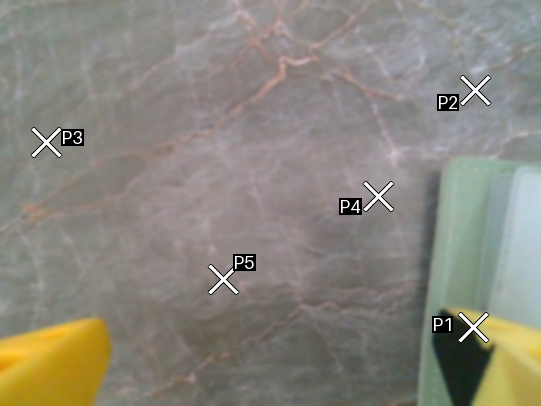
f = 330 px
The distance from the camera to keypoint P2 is 11.1 cm.
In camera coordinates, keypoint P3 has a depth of 14.7 cm.
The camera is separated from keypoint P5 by 12.3 cm.
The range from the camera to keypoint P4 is 11.4 cm.
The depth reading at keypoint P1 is 7.8 cm.
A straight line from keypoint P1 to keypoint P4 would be 5.0 cm long.
